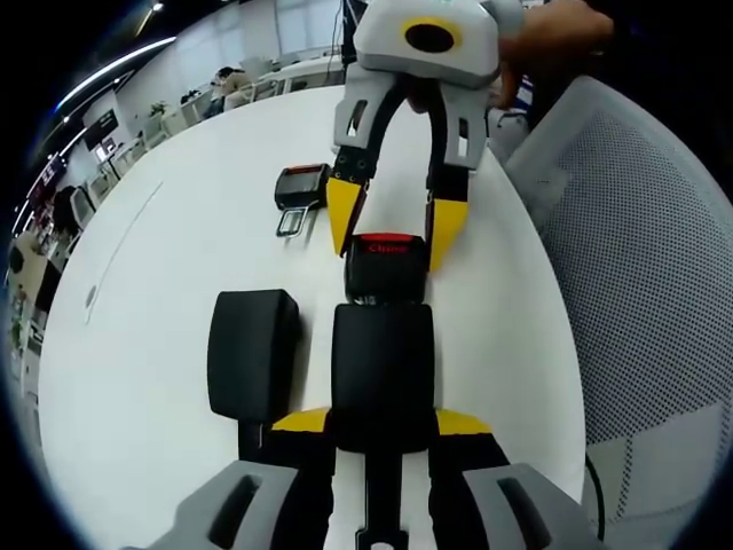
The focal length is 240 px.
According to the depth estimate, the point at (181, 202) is 23.4 cm from the camera.
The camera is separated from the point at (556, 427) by 11.7 cm.
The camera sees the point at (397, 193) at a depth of 21.8 cm.
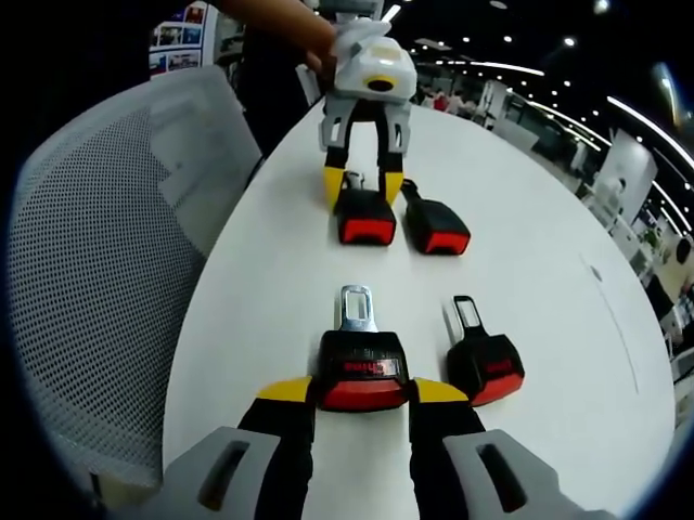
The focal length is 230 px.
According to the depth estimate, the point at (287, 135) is 44.3 cm from the camera.
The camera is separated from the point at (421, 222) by 22.3 cm.
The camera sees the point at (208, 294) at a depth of 16.8 cm.
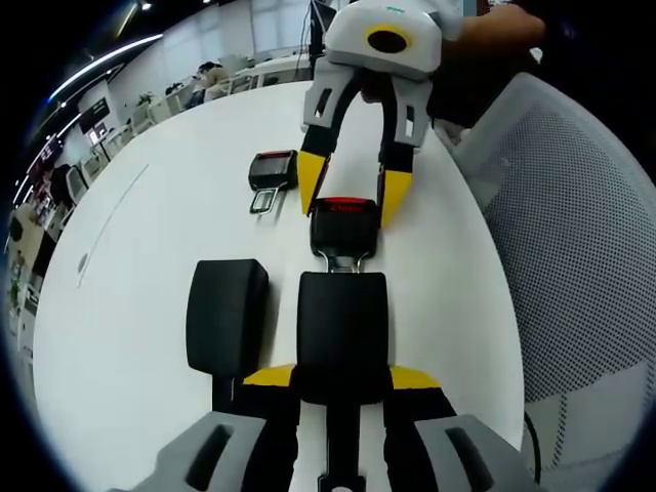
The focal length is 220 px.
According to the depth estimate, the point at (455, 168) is 23.9 cm from the camera.
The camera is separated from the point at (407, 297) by 15.5 cm.
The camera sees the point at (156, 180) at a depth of 24.4 cm.
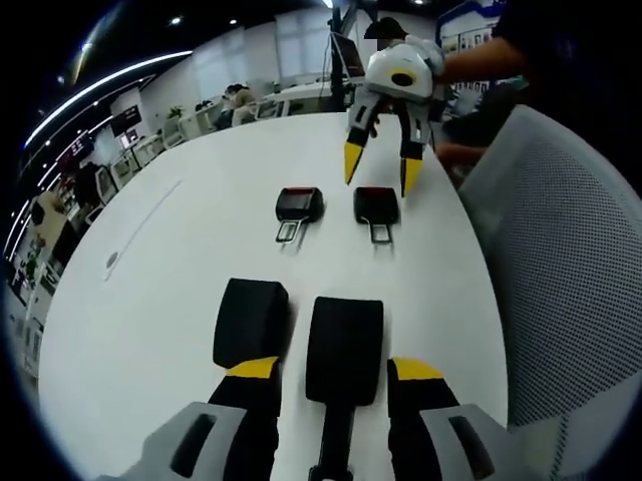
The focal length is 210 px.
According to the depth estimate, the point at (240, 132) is 54.1 cm from the camera.
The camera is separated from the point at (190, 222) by 27.0 cm.
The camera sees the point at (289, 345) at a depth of 16.1 cm.
